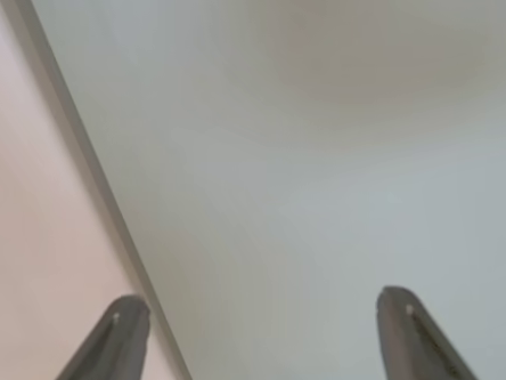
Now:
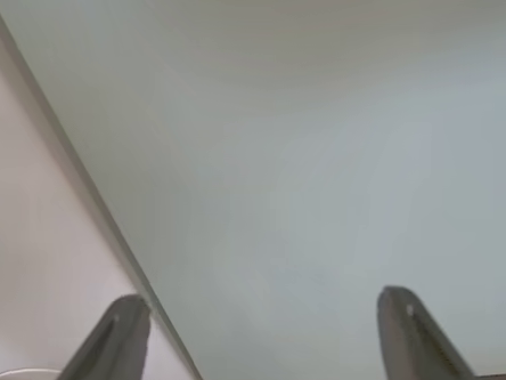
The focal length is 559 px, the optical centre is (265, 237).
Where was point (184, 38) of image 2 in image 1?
[246, 228]
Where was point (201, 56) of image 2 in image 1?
[257, 238]
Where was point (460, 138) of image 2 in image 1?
[439, 293]
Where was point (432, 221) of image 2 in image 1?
hidden
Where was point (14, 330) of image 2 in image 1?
out of view
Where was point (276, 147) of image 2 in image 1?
[305, 296]
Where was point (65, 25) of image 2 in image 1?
[167, 218]
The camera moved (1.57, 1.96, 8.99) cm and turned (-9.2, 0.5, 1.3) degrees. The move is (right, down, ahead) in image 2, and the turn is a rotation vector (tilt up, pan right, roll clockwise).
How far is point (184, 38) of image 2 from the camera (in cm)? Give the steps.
In image 1: (246, 228)
Lens distortion: small
Without the rotation = (246, 228) rotated by (9.2, -0.5, -1.3) degrees = (240, 138)
Disparity in y = 138 − 38 = 100 px
Pixels from centre = 138 − 237 = -99 px
Depth = (focal length × move down − pixels from centre × move ahead) ÷ disparity = (559 × 1.96 − (-99) × 8.99) ÷ 100 = (1095.64 − (-890.01)) ÷ 100 = 1985.65 ÷ 100 = 19.9 cm
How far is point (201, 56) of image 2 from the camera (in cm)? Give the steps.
In image 1: (257, 238)
Lens distortion: small
Without the rotation = (257, 238) rotated by (9.2, -0.5, -1.3) degrees = (251, 148)
Disparity in y = 148 − 56 = 92 px
Pixels from centre = 148 − 237 = -89 px
Depth = (focal length × move down − pixels from centre × move ahead) ÷ disparity = (559 × 1.96 − (-89) × 8.99) ÷ 92 = (1095.64 − (-800.11)) ÷ 92 = 1895.75 ÷ 92 = 20.6 cm
